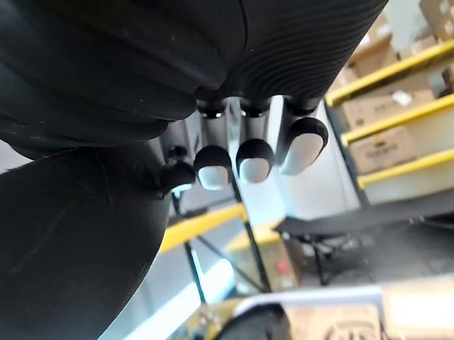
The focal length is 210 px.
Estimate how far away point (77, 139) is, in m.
0.07
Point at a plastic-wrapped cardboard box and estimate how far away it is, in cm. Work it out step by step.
Location: (384, 150)
Opposite edges: (377, 133), (388, 167)
Apparent size = sqrt((388 - 377)**2 + (167 - 133)**2) = 36 px
Actual size ~ 19.4 cm
Distance from the camera = focal length * actual size / apparent size = 210 * 19.4 / 36 = 113.2 cm
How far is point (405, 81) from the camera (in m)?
1.09
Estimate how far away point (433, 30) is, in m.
1.07
